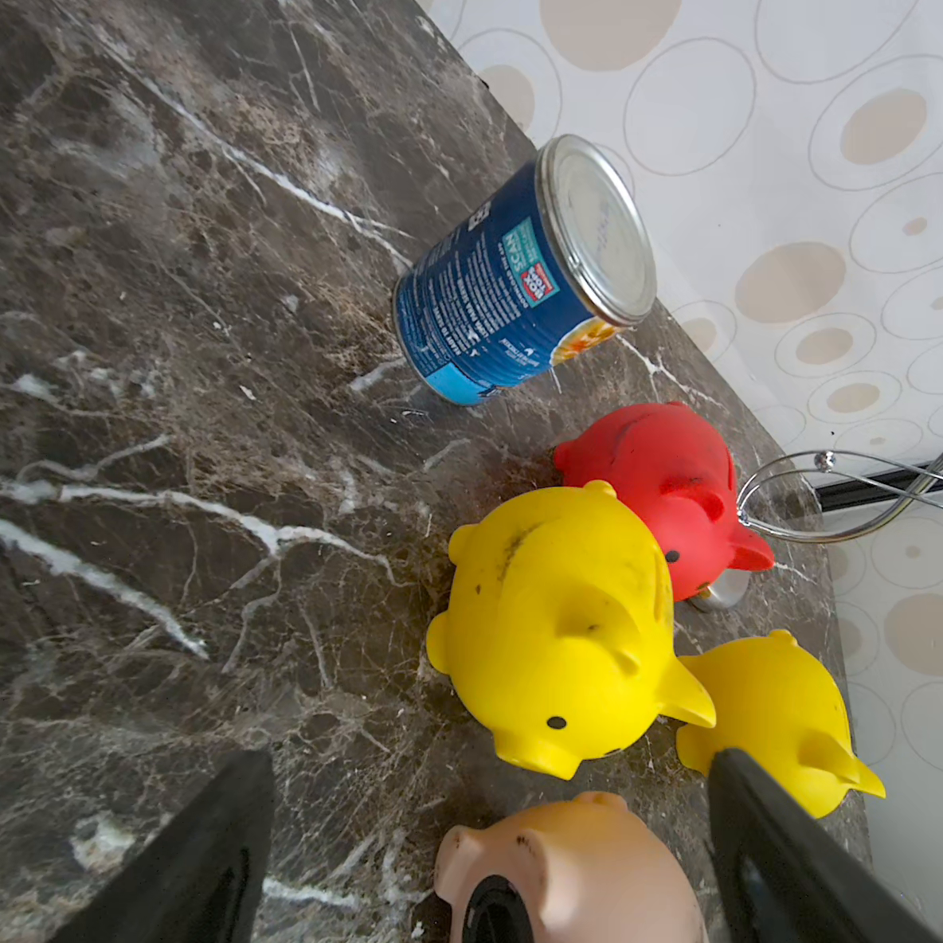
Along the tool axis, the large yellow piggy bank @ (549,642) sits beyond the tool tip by 90 millimeters.
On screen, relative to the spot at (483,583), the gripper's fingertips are lower.
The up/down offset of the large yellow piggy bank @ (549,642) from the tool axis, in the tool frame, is 54 millimeters down.
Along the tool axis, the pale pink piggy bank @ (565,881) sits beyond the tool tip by 47 millimeters.
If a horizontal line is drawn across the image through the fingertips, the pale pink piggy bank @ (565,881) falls below it.
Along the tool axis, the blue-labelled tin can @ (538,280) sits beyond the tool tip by 179 millimeters.
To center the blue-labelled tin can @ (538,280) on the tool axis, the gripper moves 22 millimeters to the right and 55 millimeters up.
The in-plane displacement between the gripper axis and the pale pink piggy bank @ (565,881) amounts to 28 millimeters to the right and 119 millimeters down.
